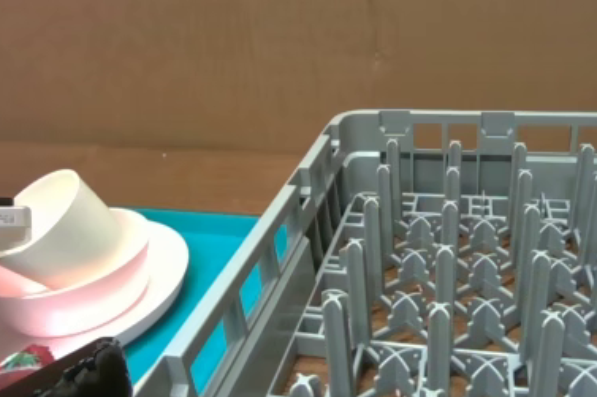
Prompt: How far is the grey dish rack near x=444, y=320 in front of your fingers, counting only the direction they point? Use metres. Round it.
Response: approximately 0.13 metres

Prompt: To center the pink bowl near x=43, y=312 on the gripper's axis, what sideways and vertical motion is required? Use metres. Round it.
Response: left: 0.22 metres, then down: 0.15 metres

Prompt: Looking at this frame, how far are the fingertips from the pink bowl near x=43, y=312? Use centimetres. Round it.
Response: approximately 33 centimetres

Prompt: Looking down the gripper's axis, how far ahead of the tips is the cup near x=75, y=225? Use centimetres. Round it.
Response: approximately 23 centimetres

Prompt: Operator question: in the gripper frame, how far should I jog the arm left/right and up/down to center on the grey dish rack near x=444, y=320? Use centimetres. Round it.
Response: right: 4 centimetres, then down: 10 centimetres

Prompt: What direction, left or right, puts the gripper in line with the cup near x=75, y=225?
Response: left

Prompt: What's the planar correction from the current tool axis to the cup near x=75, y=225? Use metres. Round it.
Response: left: 0.20 metres, then down: 0.10 metres

